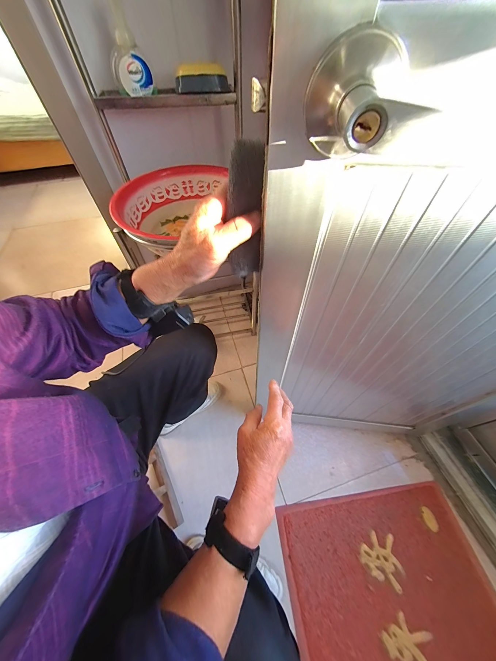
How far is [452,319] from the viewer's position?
331 mm

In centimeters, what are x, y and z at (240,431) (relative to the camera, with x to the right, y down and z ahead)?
(-1.2, 15.6, 34.8)

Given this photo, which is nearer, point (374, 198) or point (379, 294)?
point (374, 198)

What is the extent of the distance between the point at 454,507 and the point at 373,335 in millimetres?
770

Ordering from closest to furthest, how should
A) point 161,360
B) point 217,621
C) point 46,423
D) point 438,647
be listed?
point 46,423, point 217,621, point 161,360, point 438,647

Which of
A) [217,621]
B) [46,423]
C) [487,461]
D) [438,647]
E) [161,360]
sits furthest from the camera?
[487,461]

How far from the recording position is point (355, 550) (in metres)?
0.650

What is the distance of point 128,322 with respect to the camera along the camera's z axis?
314mm

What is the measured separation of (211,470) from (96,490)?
0.672 m

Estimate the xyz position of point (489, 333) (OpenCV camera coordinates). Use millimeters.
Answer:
(370, 4, 348)

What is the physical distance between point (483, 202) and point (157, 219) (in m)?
0.777

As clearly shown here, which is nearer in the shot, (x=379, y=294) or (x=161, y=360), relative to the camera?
(x=379, y=294)

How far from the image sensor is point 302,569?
0.639m

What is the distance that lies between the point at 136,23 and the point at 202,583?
3.518 feet

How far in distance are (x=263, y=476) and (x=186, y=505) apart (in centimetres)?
60.6

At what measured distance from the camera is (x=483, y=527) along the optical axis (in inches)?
26.26

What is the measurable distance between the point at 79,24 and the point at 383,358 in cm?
102.2

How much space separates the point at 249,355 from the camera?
1032 millimetres

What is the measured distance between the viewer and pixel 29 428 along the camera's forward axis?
197 millimetres

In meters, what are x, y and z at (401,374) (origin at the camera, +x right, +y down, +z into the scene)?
(0.325, 0.093, 0.480)

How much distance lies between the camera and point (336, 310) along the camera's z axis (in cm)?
34.9

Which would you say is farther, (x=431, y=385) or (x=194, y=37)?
(x=194, y=37)

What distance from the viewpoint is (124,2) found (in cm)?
50.1
